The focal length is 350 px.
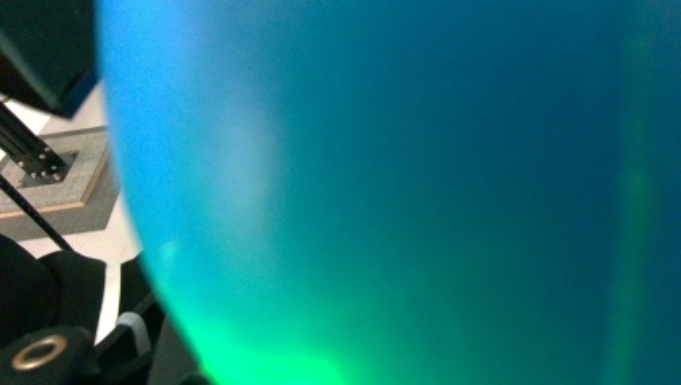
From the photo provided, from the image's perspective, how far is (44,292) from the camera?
0.32m

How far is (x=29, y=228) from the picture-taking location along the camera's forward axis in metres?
1.23

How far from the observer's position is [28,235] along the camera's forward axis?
1211mm

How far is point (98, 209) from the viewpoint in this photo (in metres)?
1.24

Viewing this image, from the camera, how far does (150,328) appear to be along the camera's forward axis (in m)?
0.08

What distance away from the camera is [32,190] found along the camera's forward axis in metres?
1.30

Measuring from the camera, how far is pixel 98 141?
1500 mm

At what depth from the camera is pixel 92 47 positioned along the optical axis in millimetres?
57

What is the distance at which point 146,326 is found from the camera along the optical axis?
8.0cm

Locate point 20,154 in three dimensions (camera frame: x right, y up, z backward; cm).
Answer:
(-117.8, 13.7, -127.7)
